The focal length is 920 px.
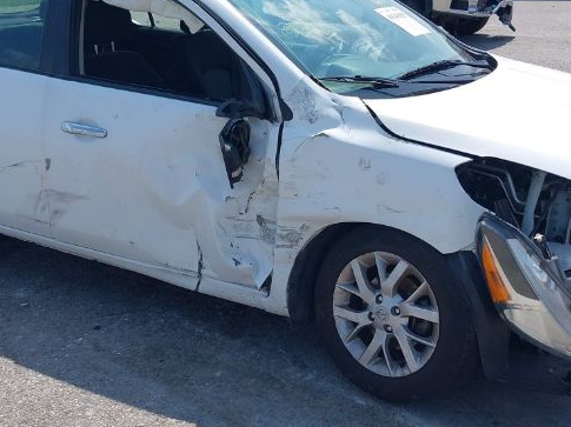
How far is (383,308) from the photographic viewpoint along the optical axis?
376 centimetres

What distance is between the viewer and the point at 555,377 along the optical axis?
3.59m

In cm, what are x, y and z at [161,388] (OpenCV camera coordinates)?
(-55, 78, 408)

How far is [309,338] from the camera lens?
14.9 feet

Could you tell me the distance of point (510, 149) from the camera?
356 cm

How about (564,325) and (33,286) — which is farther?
(33,286)

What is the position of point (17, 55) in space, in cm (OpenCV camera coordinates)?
(-142, -83, 481)

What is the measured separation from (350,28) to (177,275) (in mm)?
1476

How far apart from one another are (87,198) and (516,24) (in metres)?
12.1

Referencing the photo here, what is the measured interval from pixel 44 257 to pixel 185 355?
1706 millimetres

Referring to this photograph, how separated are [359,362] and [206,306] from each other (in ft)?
4.03

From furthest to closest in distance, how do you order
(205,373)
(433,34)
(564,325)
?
(433,34) → (205,373) → (564,325)

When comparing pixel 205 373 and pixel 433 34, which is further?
pixel 433 34

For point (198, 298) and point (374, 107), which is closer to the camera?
point (374, 107)

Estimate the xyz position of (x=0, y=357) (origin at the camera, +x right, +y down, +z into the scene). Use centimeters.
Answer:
(-137, 69, 441)

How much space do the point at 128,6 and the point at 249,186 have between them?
1318 mm

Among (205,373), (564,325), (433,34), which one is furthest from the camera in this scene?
(433,34)

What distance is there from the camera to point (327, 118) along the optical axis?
3856 millimetres

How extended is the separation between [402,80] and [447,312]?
1187 mm

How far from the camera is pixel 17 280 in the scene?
5.31 metres

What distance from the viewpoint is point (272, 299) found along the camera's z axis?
4062 millimetres

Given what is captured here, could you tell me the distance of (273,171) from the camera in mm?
3948

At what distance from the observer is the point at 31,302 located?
16.4 feet
